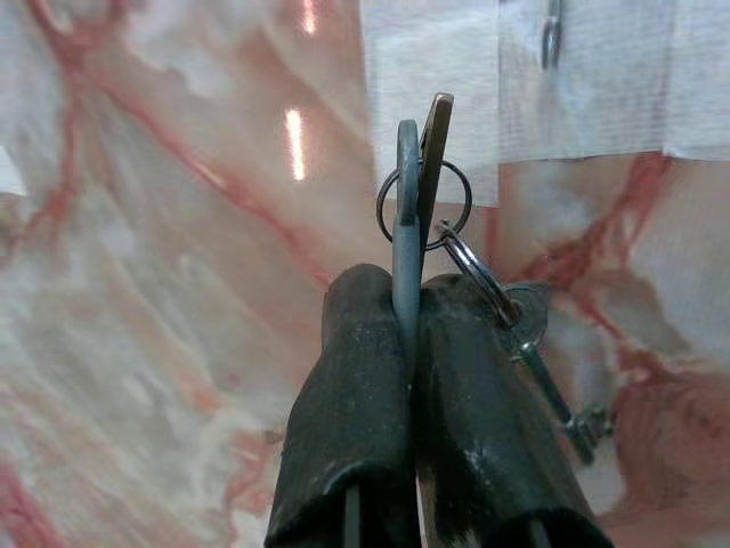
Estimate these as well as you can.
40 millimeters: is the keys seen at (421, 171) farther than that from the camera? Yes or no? Yes.
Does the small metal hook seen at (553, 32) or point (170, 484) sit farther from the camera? Point (170, 484) is further away.
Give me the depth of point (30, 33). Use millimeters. Maybe 168 millimeters.
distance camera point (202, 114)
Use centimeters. I'd say 14.7 centimeters.
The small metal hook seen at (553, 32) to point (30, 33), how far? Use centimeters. Roughly 18.1 centimeters in a straight line.
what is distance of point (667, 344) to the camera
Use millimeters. Close to 111 millimeters.
